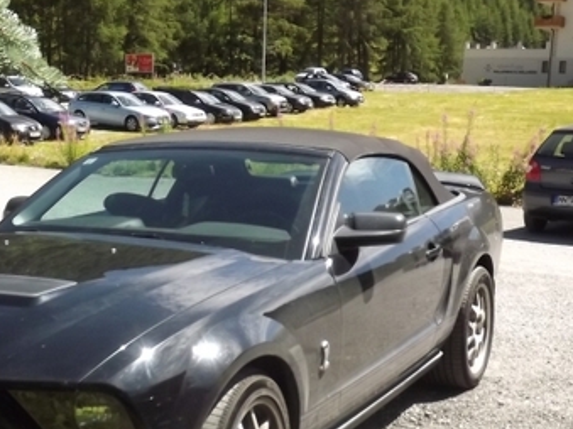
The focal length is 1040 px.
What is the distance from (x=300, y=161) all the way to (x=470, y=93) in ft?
250

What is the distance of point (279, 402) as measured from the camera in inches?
146

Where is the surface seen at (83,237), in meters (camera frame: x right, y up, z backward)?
(-0.89, -0.10, -4.53)

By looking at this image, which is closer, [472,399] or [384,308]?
[384,308]

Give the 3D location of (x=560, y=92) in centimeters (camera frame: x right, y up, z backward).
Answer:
(2031, 908, -8052)

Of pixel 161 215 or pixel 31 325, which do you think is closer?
pixel 31 325

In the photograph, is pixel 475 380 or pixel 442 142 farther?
pixel 442 142

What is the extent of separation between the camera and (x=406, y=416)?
5.64 metres

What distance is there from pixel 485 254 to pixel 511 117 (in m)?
47.6

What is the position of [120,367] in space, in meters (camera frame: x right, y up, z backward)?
(-0.51, -0.47, -3.14)

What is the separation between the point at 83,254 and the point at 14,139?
2241 centimetres

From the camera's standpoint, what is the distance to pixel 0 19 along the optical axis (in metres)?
4.70

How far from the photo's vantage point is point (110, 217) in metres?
4.73

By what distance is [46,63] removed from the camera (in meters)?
4.85

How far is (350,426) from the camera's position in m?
4.47

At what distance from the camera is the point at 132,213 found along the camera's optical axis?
4.75 m

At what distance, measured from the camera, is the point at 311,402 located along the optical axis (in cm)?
401

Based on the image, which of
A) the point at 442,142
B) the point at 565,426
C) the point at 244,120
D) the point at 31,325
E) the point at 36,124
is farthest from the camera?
the point at 244,120

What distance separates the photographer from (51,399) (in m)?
3.05

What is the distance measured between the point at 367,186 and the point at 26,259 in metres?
1.78

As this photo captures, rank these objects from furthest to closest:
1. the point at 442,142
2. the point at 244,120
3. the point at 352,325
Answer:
the point at 244,120, the point at 442,142, the point at 352,325

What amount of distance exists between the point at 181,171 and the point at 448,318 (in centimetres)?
178

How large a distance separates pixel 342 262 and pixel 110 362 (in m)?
1.53
